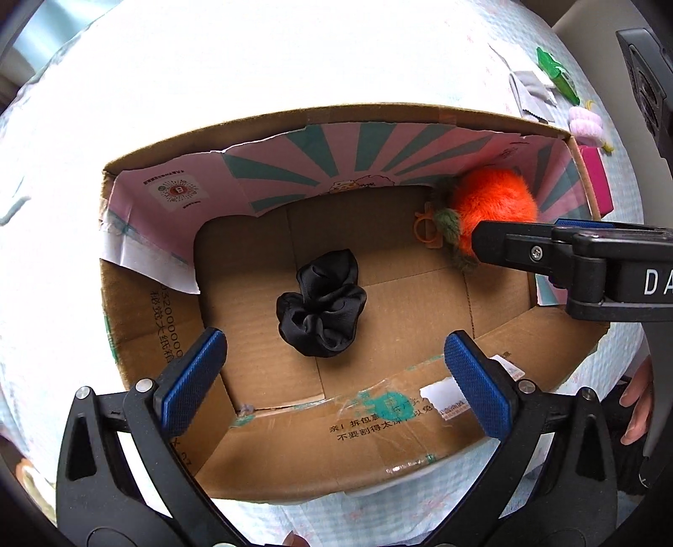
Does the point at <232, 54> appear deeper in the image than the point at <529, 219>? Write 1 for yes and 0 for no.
1
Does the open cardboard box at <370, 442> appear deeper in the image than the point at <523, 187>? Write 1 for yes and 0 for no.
0
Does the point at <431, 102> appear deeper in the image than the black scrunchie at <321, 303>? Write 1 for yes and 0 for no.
1
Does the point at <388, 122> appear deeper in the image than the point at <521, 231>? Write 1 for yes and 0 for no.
1
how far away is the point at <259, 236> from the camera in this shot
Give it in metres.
0.184 meters
